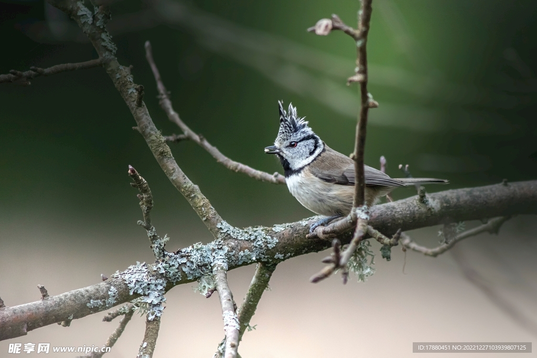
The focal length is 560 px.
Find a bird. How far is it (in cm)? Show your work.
Pixel: (326, 172)
Endpoints: (274, 142), (445, 183)
Apparent size = √((445 − 274)² + (183 − 142)²) = 176 px
Actual size ≈ 10.8 cm
Depth = focal length × actual size ÷ apparent size = 560 × 10.8 ÷ 176 = 34.4 cm
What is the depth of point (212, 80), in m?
0.42
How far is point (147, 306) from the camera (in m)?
0.26
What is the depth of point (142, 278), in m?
0.27
